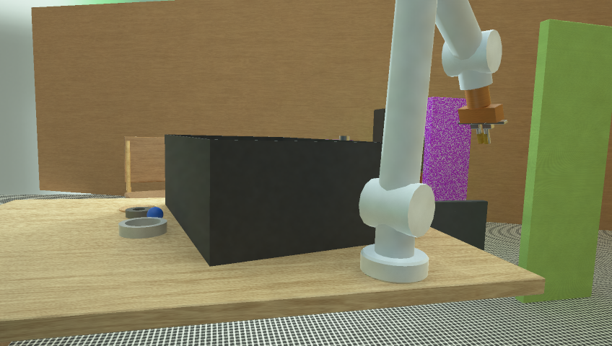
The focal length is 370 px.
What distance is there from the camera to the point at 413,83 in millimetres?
595

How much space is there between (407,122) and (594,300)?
7.566 feet

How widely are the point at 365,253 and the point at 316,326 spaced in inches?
50.51

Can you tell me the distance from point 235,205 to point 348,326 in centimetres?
134.9

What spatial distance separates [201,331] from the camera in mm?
1695

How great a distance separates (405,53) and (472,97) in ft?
1.03

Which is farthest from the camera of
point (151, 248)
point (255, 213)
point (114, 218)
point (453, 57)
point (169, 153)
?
point (169, 153)

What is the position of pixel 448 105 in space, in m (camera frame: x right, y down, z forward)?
(0.948, -0.449, 2.493)

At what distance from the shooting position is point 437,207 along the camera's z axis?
2.12m

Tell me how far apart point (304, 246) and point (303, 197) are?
96mm

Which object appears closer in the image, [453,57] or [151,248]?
[151,248]

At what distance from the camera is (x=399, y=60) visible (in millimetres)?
603

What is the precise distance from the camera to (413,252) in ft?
2.06

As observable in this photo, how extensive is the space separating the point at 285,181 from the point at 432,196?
26.2cm

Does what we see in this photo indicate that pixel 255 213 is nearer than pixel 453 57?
Yes

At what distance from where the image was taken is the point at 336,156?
74.6 centimetres

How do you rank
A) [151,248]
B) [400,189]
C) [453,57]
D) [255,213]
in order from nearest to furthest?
[400,189], [255,213], [151,248], [453,57]

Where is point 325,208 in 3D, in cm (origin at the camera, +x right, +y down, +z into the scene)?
(3.8, 7.1, 74.7)

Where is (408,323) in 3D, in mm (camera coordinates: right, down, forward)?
(498, 733, 1827)

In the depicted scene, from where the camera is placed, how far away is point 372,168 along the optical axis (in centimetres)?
78.9

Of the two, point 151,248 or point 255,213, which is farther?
point 151,248

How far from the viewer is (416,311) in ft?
6.42

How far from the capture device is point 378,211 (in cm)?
61.5
